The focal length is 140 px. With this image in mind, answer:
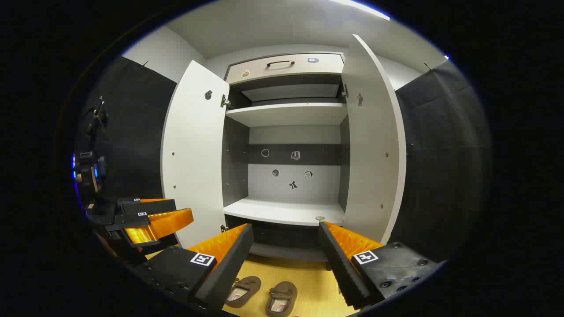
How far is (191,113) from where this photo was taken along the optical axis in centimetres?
33.7

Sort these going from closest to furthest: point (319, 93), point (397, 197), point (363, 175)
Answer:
point (397, 197)
point (363, 175)
point (319, 93)

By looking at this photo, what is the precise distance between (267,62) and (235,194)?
0.71m

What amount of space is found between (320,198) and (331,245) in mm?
648

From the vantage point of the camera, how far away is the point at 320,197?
70.6 cm

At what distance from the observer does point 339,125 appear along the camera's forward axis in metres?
0.70

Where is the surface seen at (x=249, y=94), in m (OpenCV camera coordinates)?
(-0.182, -0.409, 0.663)

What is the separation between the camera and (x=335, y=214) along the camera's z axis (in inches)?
19.41

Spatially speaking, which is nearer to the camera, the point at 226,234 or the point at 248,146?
the point at 226,234

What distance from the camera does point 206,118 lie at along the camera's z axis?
413 mm

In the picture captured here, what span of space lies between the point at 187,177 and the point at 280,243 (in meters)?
0.50

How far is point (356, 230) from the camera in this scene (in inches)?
11.26

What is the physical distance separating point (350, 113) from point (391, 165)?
11.31 inches

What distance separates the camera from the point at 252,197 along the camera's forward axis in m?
0.73

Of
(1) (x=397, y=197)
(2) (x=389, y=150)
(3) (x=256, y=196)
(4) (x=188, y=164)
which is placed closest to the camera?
(1) (x=397, y=197)

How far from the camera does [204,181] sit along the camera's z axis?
1.372ft

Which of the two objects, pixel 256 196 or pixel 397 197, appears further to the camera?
pixel 256 196

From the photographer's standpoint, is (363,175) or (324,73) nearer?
(363,175)

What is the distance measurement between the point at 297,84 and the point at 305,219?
627mm

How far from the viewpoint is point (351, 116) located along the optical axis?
1.268 feet

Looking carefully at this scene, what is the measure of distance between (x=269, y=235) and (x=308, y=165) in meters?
0.46

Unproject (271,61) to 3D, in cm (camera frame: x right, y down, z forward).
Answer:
(-5.1, -49.5, 45.9)

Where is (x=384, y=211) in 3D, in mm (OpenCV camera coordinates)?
(175, 98, 180)
